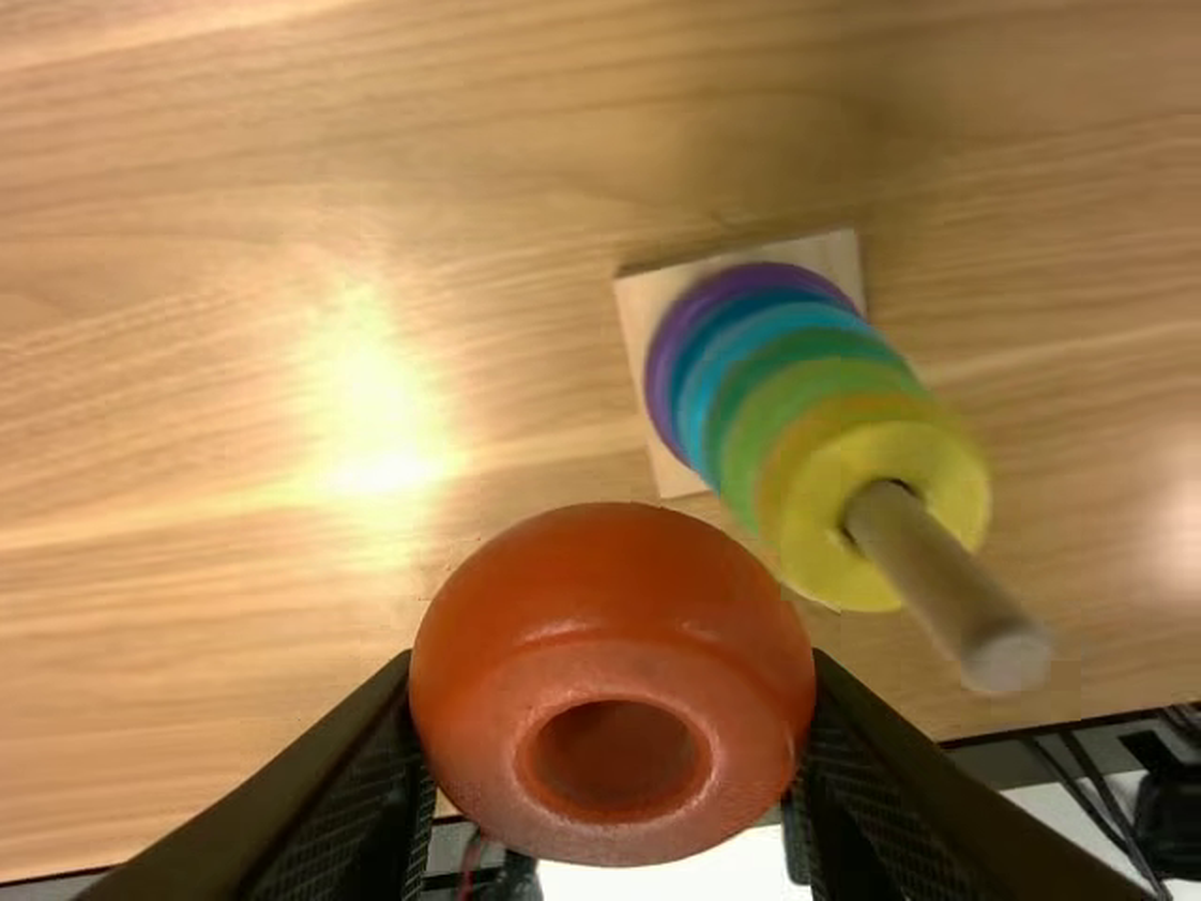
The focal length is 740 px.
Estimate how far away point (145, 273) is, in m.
0.260
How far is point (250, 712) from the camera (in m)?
0.330
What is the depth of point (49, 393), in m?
0.275
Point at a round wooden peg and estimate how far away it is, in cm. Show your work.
Location: (937, 580)
Opposite edges: (918, 619), (976, 561)
Span in the image = √((976 - 918)² + (619 - 561)²) = 82 px
Real span ≈ 1.3 cm
Depth = focal length · real span / span in the image = 740 · 1.3 / 82 = 11.7 cm
